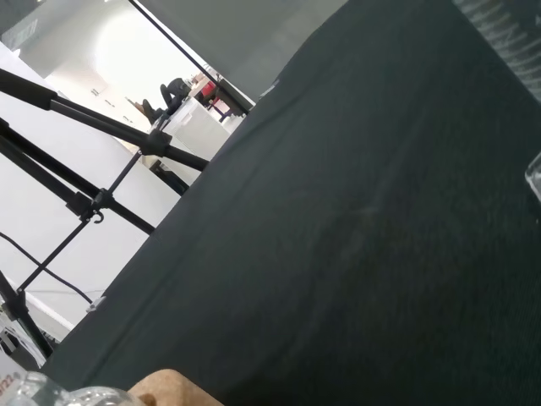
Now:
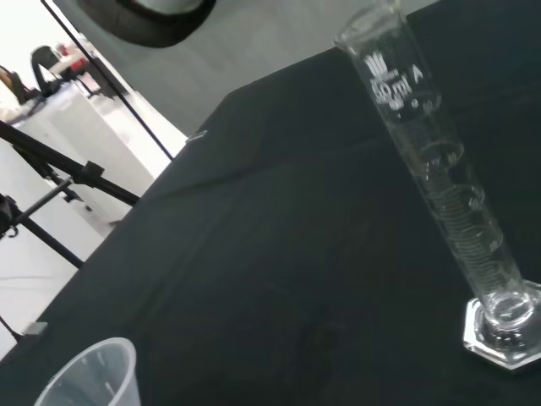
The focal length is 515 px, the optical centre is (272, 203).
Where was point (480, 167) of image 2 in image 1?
out of view
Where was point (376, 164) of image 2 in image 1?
[451, 14]
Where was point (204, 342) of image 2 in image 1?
[222, 276]
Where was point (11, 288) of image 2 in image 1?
hidden
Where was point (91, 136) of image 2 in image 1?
[213, 145]
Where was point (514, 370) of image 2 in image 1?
out of view
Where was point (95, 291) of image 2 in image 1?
[151, 254]
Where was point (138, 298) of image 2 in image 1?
[180, 250]
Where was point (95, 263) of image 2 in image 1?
[160, 230]
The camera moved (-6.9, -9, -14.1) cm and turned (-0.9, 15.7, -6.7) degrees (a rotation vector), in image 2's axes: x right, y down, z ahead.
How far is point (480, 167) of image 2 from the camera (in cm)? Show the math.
Match in image 1: out of view, so can't triangulate
Depth by eye ≈ 43.6 cm
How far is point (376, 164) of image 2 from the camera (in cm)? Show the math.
Match in image 1: (451, 14)
Lens distortion: small
With the camera's turn undone = (451, 14) rotated by (0.9, -15.7, 6.7) degrees = (324, 29)
Parallax in y = 29 - 164 = -135 px
Pixels from centre = 29 - 203 = -174 px
Depth = (focal length * move down - pixels from centre * move ahead) / parallax = (515 * (-9) - (-174) * (-14.1)) / (-135) = (-4635 - 2453.4) / (-135) = -7088.4 / (-135) = 52.5 cm
